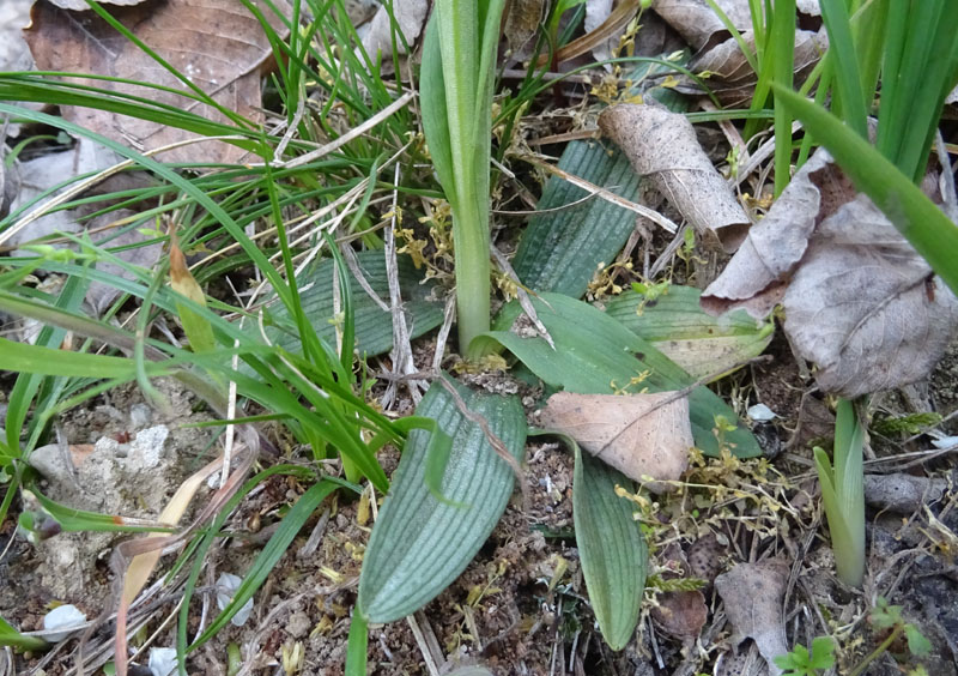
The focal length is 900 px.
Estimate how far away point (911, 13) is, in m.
0.169
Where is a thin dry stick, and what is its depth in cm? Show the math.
Position in the image: (399, 314)
Endpoints: (396, 166), (416, 403)
Span in the image = √((416 - 396)² + (403 - 166)²) = 238 px
Actual span ≈ 6.3 cm
Distance = focal length × actual span / span in the image = 900 × 6.3 / 238 = 23.8 cm
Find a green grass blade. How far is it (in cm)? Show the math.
Position in the image: (270, 555)
Endpoints: (192, 650), (328, 480)
Span in the image = √((328 - 192)² + (650 - 480)²) = 218 px
Actual span ≈ 4.9 cm
Distance = focal length × actual span / span in the image = 900 × 4.9 / 218 = 20.2 cm
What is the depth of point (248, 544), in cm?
21.7
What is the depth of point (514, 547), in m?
0.204
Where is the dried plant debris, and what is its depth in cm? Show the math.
Position in the image: (628, 430)
Endpoints: (543, 409), (691, 447)
Span in the image = √((691 - 543)² + (447 - 409)²) = 153 px
Actual span ≈ 3.6 cm
Distance = focal length × actual span / span in the image = 900 × 3.6 / 153 = 21.2 cm
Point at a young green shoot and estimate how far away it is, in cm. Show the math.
Position in the image: (846, 495)
Endpoints: (841, 399), (848, 584)
Span in the image = √((848 - 841)² + (584 - 399)²) = 185 px
Actual span ≈ 4.1 cm
Distance = focal length × actual span / span in the image = 900 × 4.1 / 185 = 19.9 cm
